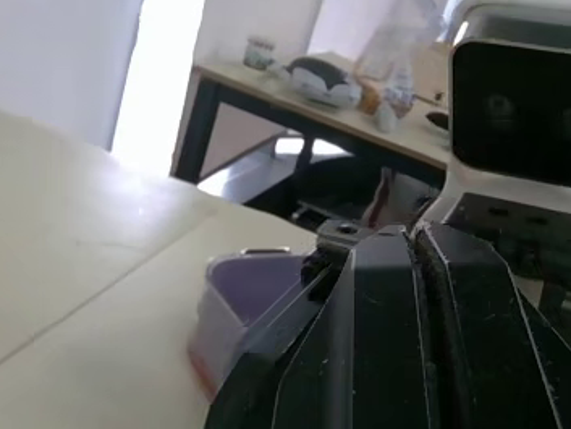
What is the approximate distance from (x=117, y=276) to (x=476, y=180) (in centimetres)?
43.4

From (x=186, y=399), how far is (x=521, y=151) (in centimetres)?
33.9

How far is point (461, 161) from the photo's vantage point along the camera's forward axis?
0.531 feet

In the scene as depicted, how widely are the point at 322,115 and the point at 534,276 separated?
3.893ft

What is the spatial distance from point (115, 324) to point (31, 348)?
64 mm

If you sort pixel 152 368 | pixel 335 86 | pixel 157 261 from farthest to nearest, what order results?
pixel 335 86 > pixel 157 261 > pixel 152 368

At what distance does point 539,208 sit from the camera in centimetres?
15.6

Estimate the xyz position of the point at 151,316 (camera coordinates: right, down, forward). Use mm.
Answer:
(-103, 79, 510)

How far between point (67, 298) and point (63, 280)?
0.078 feet

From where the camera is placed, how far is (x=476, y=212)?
0.16 metres

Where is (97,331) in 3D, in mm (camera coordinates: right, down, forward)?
(-134, 84, 475)

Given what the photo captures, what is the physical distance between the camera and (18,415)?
1.266 ft

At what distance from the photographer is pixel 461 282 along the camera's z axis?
0.237 feet

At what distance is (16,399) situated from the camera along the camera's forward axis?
397mm

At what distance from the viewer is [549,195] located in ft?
0.51

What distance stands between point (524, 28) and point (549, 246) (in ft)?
0.17

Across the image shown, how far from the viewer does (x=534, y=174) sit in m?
0.15

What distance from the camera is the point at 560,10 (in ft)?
0.42

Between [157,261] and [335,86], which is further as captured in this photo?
[335,86]

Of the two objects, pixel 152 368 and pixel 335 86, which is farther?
pixel 335 86

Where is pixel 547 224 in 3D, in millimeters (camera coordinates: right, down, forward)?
(65, 2, 152)

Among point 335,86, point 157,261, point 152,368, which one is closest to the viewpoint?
point 152,368
